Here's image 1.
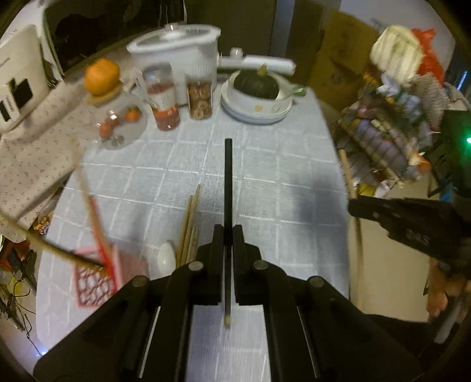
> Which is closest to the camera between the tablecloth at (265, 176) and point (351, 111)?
The tablecloth at (265, 176)
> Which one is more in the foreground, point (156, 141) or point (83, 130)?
Point (156, 141)
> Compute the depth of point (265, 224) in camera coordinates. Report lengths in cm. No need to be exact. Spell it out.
Twenty-eight centimetres
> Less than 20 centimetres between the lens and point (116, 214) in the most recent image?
No
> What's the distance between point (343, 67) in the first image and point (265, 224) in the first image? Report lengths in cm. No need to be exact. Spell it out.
Ninety-eight centimetres
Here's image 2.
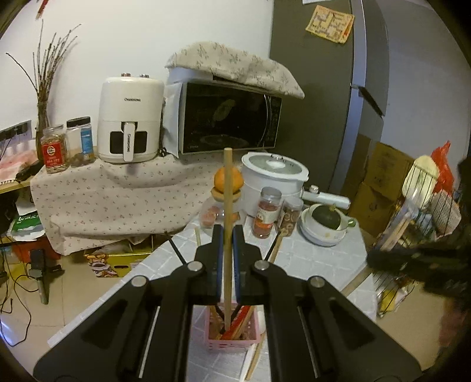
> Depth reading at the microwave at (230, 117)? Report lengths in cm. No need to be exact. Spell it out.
Sixty-one centimetres
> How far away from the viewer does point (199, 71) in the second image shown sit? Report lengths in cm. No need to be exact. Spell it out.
Forty-four centimetres
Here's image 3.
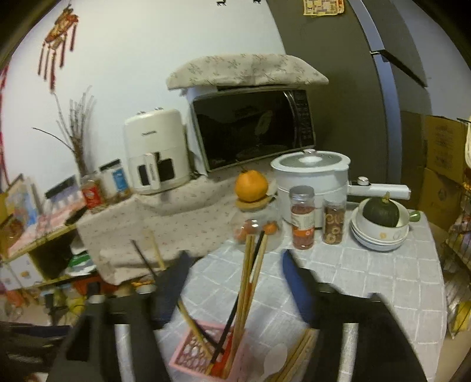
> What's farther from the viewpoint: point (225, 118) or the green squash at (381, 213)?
Point (225, 118)
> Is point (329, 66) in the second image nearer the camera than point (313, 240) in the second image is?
No
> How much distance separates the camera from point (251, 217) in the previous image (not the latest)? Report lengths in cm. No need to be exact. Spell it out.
Sixty-one centimetres
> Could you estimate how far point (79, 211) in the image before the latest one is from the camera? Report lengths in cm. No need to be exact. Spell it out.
Forty-six centimetres
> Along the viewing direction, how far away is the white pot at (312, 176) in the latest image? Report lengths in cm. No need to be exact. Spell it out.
Forty centimetres
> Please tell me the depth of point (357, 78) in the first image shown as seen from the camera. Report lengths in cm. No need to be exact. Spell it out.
Sixty-five centimetres
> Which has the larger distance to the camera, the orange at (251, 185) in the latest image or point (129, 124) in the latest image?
Point (129, 124) in the latest image
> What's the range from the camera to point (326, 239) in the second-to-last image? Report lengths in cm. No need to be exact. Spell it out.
Forty-seven centimetres
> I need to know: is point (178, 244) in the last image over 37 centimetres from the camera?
Yes
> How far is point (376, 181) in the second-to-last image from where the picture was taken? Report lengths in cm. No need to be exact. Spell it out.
Eighty-eight centimetres
